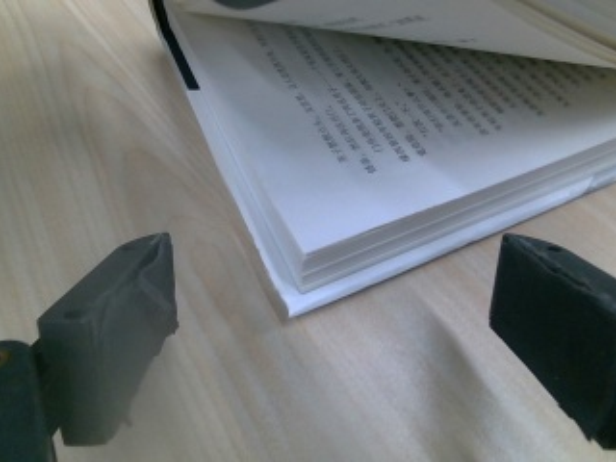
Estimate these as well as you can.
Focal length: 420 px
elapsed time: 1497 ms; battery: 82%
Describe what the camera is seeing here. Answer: A book lies open on a pale wood-grain surface, with some of its pages lifted at the top of the view. Two dark gripper fingers reach in from the left and right edges, with a corner of the book between them.
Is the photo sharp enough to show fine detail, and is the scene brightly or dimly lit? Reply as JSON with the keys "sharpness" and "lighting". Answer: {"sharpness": "somewhat soft, with fine detail blurred", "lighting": "bright enough to see the scene clearly"}
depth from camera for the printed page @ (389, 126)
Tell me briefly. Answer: Roughly 0.139 meters from the viewpoint.
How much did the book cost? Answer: The photo doesn't show what was paid for the book, so I can't tell.
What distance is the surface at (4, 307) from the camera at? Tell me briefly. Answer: The depth is 0.120 meters.
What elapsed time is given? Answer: The elapsed time given is 1497 ms.
